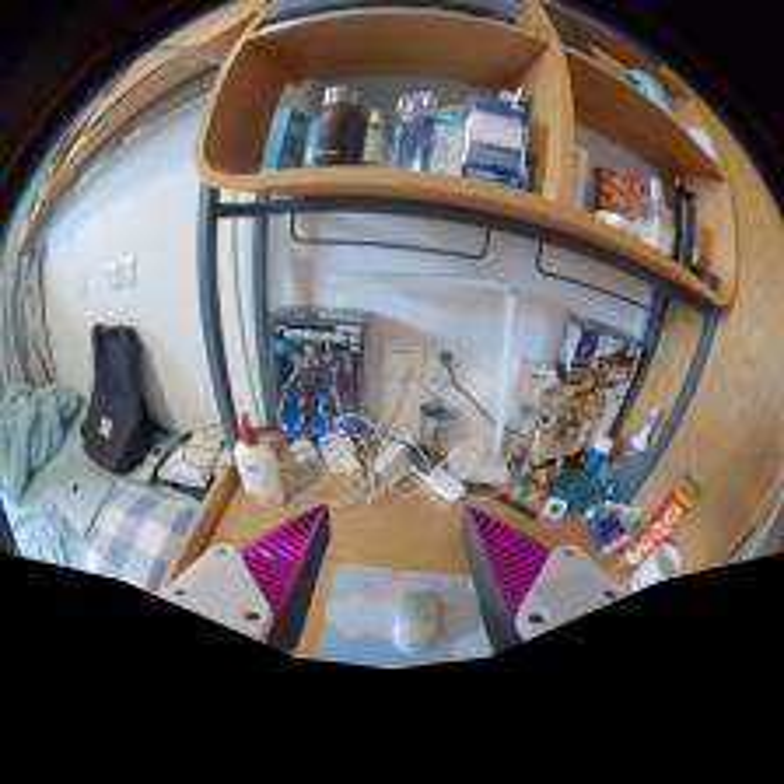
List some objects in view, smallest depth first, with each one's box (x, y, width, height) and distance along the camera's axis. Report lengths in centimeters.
1. white computer mouse: [392, 588, 49, 66], 32.2 cm
2. blue mouse pad: [315, 564, 179, 101], 37.9 cm
3. white bottle with red cap: [234, 413, 53, 95], 46.8 cm
4. robot model kit box: [556, 315, 88, 140], 53.0 cm
5. blue spray bottle: [598, 406, 60, 98], 55.4 cm
6. robot model kit box: [270, 304, 101, 137], 57.2 cm
7. white power strip: [413, 466, 53, 38], 57.4 cm

